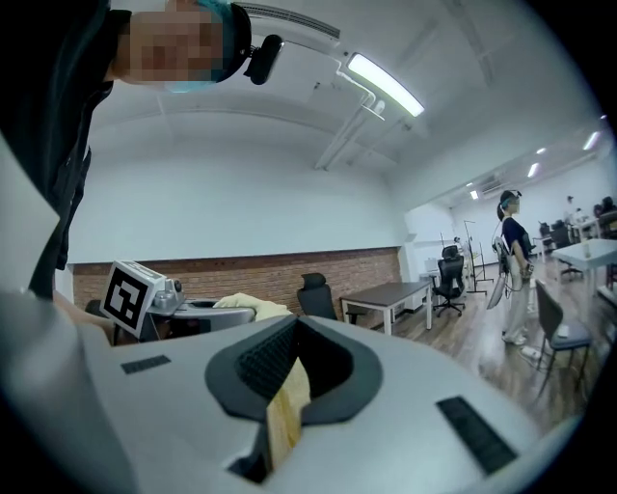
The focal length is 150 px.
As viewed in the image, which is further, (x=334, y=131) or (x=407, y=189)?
(x=407, y=189)

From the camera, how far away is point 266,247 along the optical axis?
158.1 centimetres

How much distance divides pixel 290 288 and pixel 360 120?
217.5cm

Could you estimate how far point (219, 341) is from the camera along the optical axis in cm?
6.5

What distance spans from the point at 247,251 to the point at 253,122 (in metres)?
1.639

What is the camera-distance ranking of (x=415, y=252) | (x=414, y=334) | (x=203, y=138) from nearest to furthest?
(x=203, y=138) → (x=414, y=334) → (x=415, y=252)

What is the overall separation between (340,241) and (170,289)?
197.5cm

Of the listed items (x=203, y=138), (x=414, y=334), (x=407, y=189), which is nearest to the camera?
(x=203, y=138)

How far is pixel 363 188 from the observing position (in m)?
2.430

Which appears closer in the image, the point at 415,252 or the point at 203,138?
the point at 203,138

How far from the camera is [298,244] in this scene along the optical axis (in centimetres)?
173.3

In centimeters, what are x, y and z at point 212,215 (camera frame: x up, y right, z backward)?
(34.4, -93.7, -141.1)

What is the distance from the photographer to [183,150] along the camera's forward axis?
4.443ft

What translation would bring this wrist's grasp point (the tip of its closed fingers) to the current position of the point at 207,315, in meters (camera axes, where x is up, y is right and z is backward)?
(-0.025, -0.099, -0.036)

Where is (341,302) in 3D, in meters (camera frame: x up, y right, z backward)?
(-0.775, 0.587, -1.952)

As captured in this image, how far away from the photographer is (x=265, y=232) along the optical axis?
1.609 metres

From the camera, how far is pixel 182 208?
129.0cm

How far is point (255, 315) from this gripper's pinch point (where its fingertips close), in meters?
0.089

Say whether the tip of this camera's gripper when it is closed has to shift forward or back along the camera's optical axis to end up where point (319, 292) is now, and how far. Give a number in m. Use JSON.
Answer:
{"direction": "forward", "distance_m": 1.449}

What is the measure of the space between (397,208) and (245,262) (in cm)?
297.5

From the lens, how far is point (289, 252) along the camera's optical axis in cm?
167.3

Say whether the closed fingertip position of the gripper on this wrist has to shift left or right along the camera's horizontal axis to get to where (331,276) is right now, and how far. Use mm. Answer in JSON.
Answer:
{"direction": "right", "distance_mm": 433}

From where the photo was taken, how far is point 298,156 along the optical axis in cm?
199.1

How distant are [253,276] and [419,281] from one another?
322.8 cm

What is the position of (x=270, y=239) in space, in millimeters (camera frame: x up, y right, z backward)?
(89, -334, -1615)

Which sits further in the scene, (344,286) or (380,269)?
(380,269)

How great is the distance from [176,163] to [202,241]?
1087 mm
